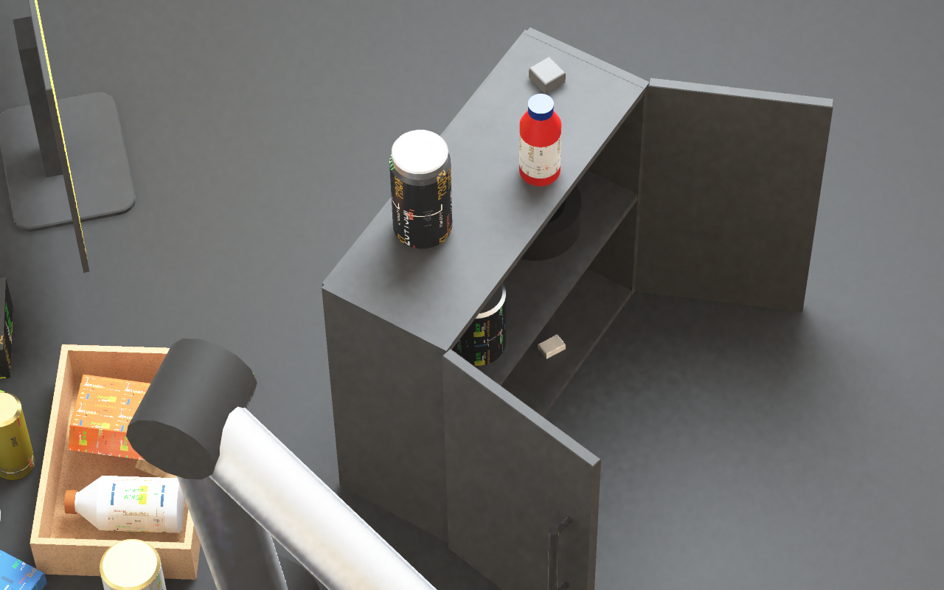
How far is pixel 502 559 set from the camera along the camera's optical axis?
135.04 inches

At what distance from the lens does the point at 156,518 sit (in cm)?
349.8

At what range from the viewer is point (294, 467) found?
9.736 feet

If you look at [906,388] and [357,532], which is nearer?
[357,532]

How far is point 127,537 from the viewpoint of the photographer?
3542 millimetres

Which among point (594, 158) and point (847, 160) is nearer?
point (594, 158)

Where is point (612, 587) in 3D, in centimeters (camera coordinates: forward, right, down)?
(349.6, 17.6, 36.6)

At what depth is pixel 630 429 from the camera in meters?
3.633

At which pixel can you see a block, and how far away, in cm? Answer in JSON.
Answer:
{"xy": [552, 346], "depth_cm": 368.1}

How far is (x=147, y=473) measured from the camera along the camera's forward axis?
3.598m

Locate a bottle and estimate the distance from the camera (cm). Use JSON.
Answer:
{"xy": [130, 504], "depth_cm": 349.6}

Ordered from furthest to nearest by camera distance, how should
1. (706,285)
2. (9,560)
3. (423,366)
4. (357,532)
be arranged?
1. (706,285)
2. (9,560)
3. (423,366)
4. (357,532)

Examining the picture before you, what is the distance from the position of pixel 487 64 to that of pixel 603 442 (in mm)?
660

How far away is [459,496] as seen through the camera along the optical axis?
3399mm

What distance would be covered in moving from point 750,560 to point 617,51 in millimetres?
857

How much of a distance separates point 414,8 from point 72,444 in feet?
2.987

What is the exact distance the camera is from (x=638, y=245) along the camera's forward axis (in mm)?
3675

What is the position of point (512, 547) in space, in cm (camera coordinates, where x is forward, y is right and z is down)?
(338.7, 4.9, 30.7)

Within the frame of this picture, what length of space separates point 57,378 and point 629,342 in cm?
75.5
